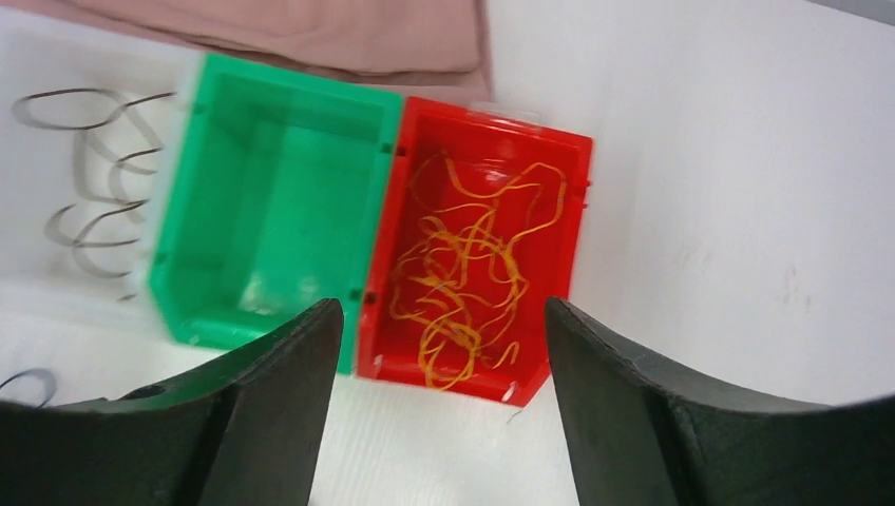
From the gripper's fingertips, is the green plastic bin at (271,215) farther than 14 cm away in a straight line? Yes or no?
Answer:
Yes
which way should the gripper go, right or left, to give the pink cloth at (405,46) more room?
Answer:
right
